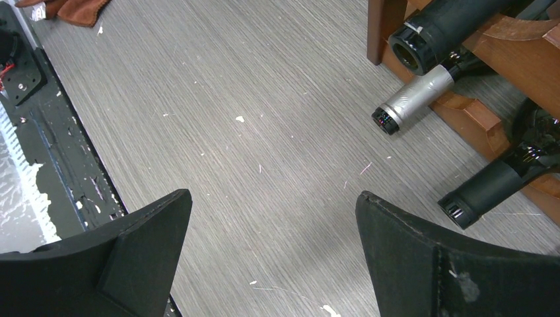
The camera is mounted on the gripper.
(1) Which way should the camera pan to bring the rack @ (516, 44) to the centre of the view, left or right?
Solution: right
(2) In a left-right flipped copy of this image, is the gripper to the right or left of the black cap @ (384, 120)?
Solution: right
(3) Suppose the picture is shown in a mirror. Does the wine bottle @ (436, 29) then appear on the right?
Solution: no
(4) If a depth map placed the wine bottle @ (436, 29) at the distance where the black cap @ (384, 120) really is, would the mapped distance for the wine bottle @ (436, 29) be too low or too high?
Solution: too high
